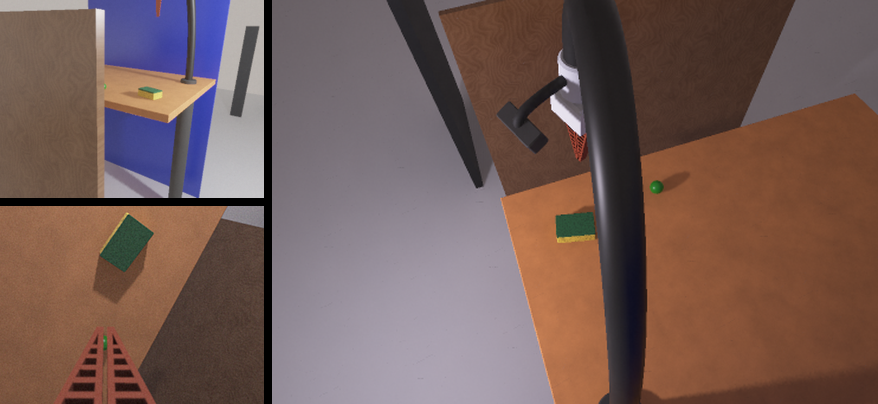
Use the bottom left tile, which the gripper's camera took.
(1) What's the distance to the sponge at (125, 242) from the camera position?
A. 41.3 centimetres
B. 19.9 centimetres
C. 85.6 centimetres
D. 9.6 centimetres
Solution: A
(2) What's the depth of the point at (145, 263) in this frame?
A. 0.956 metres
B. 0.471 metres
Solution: B
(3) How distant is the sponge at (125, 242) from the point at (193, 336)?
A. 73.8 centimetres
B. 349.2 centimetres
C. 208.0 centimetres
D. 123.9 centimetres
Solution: A
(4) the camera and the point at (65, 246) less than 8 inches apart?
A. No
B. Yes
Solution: A
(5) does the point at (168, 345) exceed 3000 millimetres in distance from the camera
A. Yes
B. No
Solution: B
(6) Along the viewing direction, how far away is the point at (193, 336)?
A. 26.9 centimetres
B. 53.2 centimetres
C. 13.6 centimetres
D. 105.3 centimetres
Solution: D
